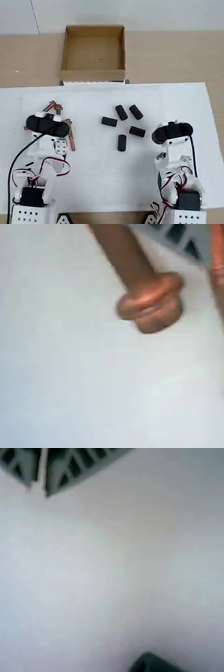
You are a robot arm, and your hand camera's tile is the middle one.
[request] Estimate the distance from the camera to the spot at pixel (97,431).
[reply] Its depth is about 16.6 cm.
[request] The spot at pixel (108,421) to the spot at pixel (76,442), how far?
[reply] It's about 2.0 cm.
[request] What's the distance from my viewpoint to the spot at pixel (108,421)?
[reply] The spot at pixel (108,421) sits about 16.8 cm away.
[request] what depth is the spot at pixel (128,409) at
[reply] Its depth is about 17.0 cm.
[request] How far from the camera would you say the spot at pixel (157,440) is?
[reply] Estimated at 16.1 cm.
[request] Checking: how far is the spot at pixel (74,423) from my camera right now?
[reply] About 16.9 cm from the camera.
